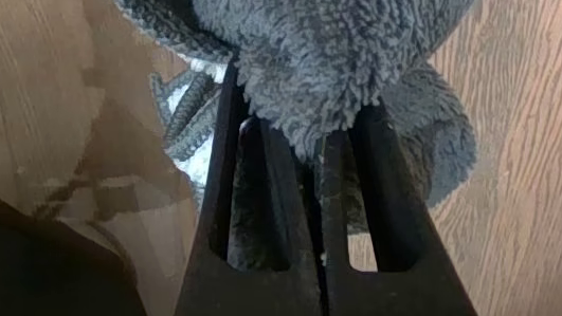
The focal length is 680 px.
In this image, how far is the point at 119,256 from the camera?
1.899 ft

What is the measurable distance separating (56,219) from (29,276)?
0.064m

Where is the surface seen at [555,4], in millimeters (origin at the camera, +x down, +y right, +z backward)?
(-107, 187, -472)

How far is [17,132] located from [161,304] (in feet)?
0.667

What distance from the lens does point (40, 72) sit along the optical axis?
481mm

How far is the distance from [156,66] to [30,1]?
0.318 feet

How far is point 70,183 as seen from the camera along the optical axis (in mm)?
537

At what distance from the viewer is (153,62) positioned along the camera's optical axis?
1.574 feet

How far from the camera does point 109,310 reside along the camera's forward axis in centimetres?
53.9

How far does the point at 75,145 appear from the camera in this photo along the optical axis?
518mm

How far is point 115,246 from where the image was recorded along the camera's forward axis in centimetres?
57.3

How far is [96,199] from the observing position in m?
0.546

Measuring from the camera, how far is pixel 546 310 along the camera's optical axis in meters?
0.646

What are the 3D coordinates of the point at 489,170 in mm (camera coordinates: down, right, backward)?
(8, 162, -553)

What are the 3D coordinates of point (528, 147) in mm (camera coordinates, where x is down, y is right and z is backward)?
(-10, 189, -543)
